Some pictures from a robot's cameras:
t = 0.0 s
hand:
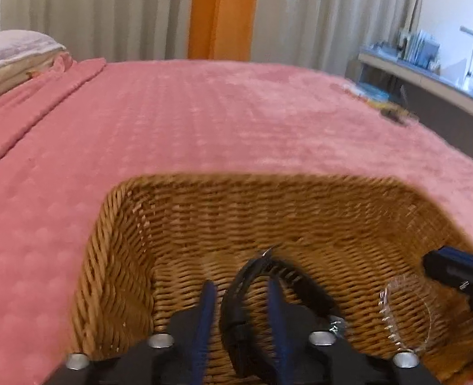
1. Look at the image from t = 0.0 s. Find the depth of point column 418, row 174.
It's roughly 41.1 cm from the lens.
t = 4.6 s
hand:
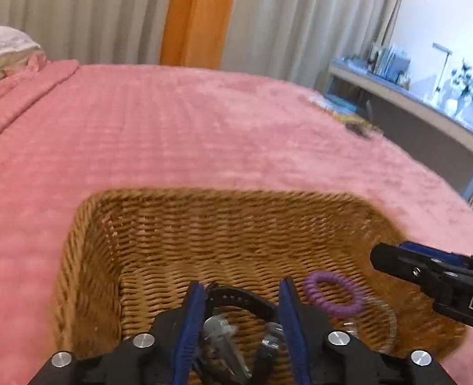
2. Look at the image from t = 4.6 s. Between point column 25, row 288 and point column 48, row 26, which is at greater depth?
I'd go with point column 48, row 26.
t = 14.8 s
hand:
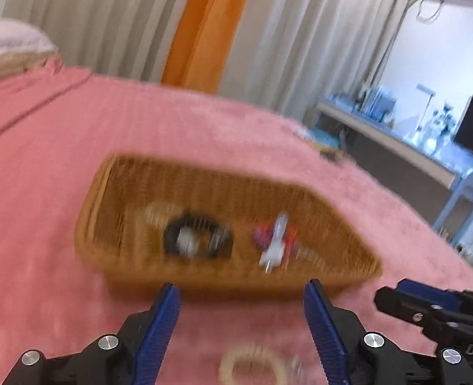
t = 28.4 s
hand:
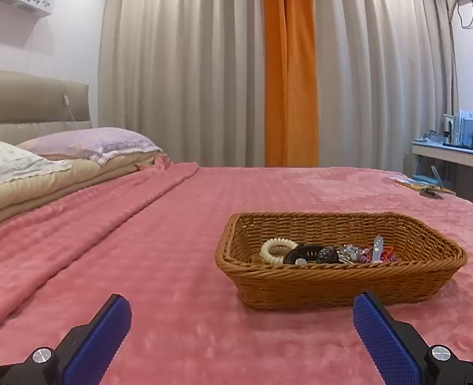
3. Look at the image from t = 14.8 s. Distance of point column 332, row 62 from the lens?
I'd estimate 204.8 cm.
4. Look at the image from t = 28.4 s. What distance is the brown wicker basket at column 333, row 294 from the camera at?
Somewhere near 25.2 cm.
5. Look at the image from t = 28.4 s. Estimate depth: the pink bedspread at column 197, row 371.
About 18.4 cm.
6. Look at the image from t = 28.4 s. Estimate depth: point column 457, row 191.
Maybe 181.6 cm.
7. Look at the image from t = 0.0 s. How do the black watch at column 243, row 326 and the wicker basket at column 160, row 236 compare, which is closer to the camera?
Looks like the black watch.
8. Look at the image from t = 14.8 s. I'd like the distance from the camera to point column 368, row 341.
I'd say 6.9 cm.
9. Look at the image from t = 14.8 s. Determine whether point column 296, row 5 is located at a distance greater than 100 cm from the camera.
yes
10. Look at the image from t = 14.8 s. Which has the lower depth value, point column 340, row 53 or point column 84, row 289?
Point column 84, row 289 sits closer.
